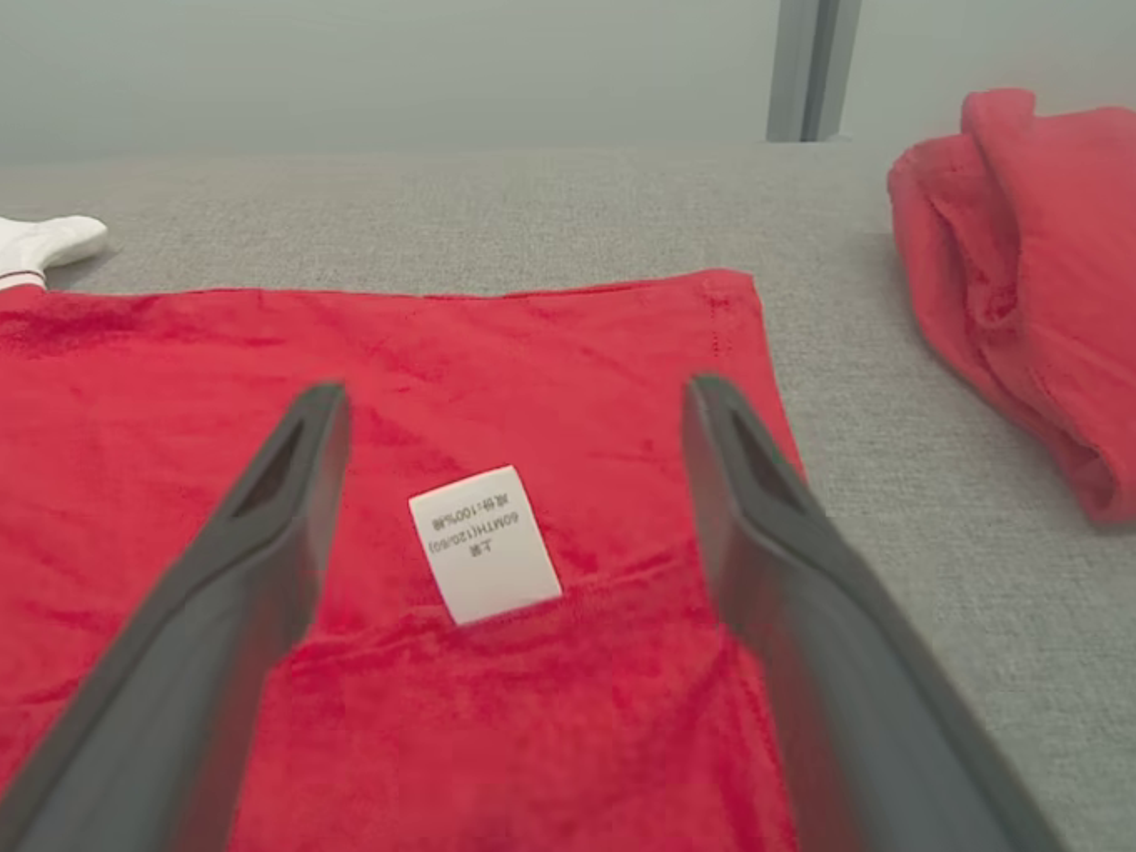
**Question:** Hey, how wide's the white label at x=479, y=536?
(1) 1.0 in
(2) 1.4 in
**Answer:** (1) 1.0 in

